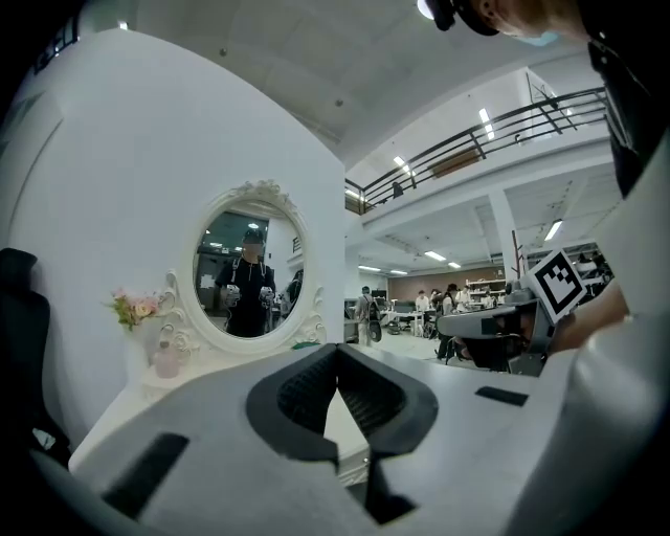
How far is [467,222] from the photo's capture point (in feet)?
8.152

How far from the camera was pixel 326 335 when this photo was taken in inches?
28.24

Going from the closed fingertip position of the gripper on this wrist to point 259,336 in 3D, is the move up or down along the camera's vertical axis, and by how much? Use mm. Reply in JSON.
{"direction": "down", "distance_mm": 228}

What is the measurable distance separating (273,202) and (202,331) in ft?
1.916

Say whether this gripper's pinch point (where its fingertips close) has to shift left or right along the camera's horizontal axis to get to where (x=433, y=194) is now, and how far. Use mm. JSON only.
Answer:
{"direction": "right", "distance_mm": 1589}

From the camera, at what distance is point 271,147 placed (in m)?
0.673

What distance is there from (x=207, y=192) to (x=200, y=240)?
0.190 meters

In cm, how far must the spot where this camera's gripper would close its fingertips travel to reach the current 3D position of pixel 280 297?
61.3

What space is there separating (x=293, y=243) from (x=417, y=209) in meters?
2.547

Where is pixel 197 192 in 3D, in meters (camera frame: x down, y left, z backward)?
(-0.285, 0.523, -0.456)

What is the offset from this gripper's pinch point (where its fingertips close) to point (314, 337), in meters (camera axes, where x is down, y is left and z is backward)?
(0.259, 0.098, -0.550)

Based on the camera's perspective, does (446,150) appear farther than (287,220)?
Yes

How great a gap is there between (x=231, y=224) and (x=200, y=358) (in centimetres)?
52.0

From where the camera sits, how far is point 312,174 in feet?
2.719

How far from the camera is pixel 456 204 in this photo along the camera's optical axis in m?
1.901

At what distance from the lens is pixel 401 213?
2.755 m

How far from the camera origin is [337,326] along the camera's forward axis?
2.601 feet

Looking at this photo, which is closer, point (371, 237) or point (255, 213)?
point (255, 213)

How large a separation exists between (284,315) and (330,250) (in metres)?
0.399

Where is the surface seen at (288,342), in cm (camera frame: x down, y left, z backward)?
(31.6, 19.3, -60.5)

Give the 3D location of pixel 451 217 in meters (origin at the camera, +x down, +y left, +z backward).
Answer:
(-0.886, -2.077, -2.383)

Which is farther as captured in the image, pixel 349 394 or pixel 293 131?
pixel 293 131

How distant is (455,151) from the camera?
6.916 feet

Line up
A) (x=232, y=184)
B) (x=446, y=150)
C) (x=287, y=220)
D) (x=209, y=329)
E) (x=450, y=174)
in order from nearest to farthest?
1. (x=209, y=329)
2. (x=232, y=184)
3. (x=287, y=220)
4. (x=450, y=174)
5. (x=446, y=150)

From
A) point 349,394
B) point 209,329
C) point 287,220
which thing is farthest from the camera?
point 287,220

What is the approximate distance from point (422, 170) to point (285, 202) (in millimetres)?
3245

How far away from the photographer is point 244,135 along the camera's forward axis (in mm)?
582
